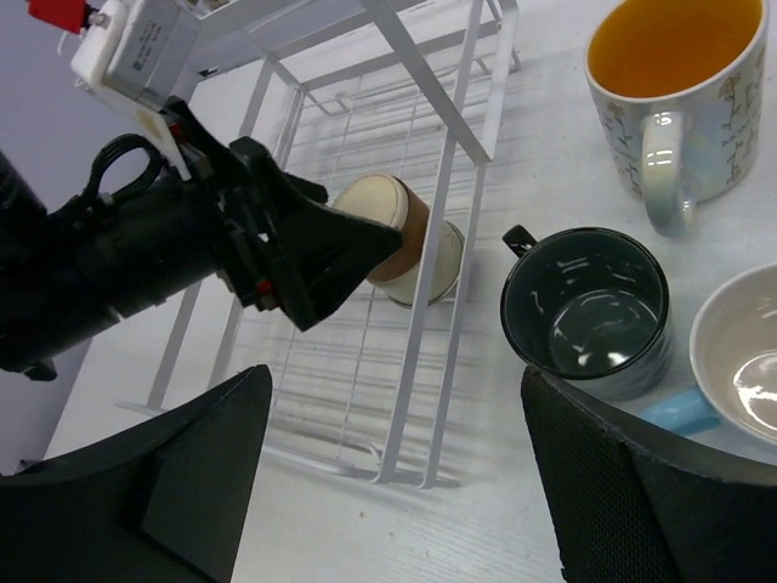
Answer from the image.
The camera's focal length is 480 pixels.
Which sideways direction, as seen in the image, moves the gripper away from the cup? left
To close up the space between the gripper and the dish rack at column 362, row 394, which way should the gripper move sideways? left
